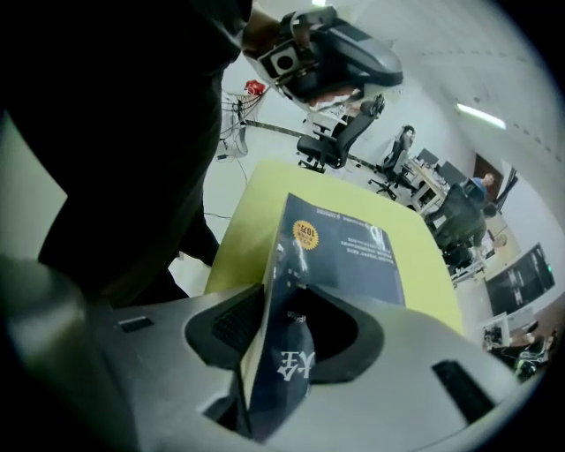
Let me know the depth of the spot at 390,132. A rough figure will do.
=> around 2.2 metres
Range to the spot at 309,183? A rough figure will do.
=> around 0.3 metres
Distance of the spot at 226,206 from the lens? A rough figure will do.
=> around 1.2 metres
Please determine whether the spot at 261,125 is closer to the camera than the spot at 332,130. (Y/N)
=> N
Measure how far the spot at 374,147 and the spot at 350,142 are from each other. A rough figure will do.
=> around 2.3 metres
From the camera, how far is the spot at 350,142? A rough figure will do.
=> around 1.1 metres
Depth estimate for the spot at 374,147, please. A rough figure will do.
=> around 2.6 metres
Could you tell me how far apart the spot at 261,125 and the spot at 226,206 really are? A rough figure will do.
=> around 2.6 metres
